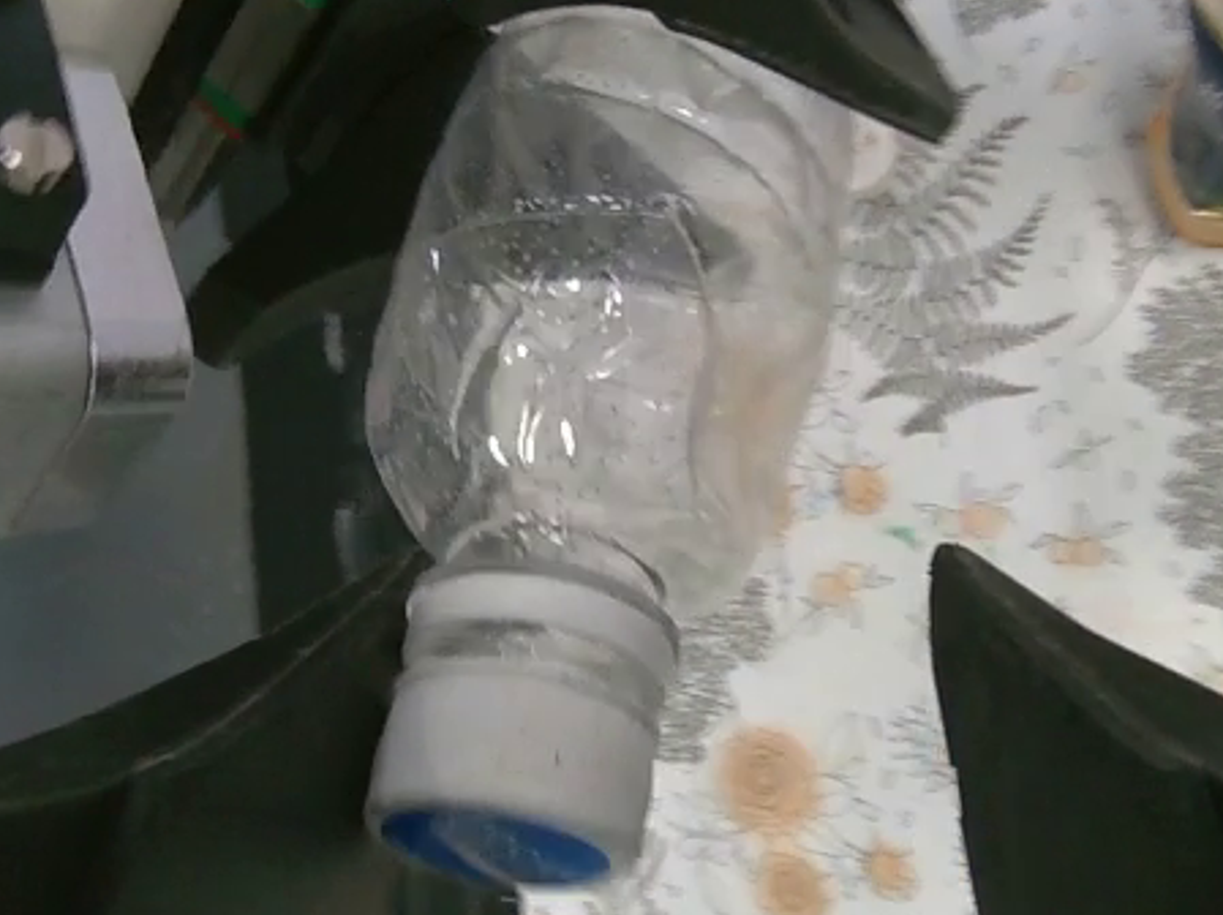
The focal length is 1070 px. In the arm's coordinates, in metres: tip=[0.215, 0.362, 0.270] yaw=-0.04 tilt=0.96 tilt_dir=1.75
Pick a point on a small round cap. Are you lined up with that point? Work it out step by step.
Small round cap: pixel (507, 791)
Going straight down, the gripper lands at: (688, 571)
Offset right in the image ~ -0.002 m
Offset up in the image ~ -0.018 m
Image right, in the arm's axes = (cos(yaw), sin(yaw)) = (cos(-0.04), sin(-0.04)) = (0.999, -0.040)
Image up, in the arm's axes = (-sin(yaw), cos(yaw)) = (0.040, 0.999)
Move = offset right * image right + offset up * image up = -0.002 * (0.999, -0.040) + (-0.018) * (0.040, 0.999) = (-0.003, -0.018) m
New position = tip + move = (0.215, 0.362) + (-0.003, -0.018) = (0.212, 0.344) m
Length of the move = sqrt((-0.003)**2 + (-0.018)**2) = 0.018 m
Lined up (within 0.02 m)? 0.018 < 0.02, so yes
